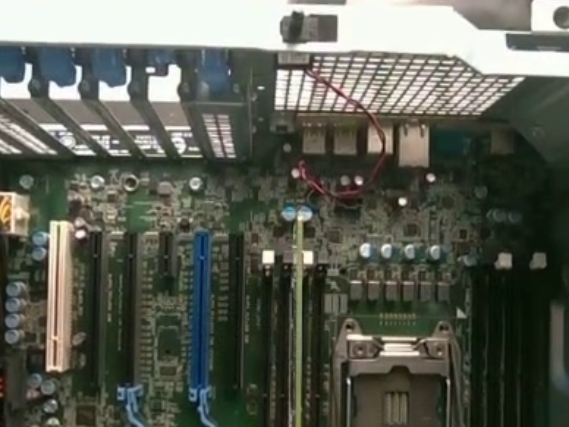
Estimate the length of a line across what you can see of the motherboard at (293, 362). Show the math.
Physical span: about 30.3 cm
Endpoints: (30, 374), (540, 352)
Span in the image = sqrt((540 - 30)^2 + (374 - 352)^2) = 510 px
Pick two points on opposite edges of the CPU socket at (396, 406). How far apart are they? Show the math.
Physical span: about 7.7 cm
Endpoints: (333, 406), (462, 408)
Span in the image = sqrt((462 - 333)^2 + (408 - 406)^2) = 129 px
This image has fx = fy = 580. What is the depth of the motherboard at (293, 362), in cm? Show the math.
Distance from the camera = focal length * physical span / span in the image = 580 * 30.3 / 510 = 34.5 cm
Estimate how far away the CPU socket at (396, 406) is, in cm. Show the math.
Distance from the camera = focal length * physical span / span in the image = 580 * 7.7 / 129 = 34.6 cm
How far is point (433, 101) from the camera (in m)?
0.293
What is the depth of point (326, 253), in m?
0.327
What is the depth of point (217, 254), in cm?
34.5
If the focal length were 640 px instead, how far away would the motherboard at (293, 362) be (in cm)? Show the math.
Distance from the camera = focal length * physical span / span in the image = 640 * 30.3 / 510 = 38.0 cm
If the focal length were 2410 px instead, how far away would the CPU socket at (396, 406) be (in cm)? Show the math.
Distance from the camera = focal length * physical span / span in the image = 2410 * 7.7 / 129 = 143.9 cm
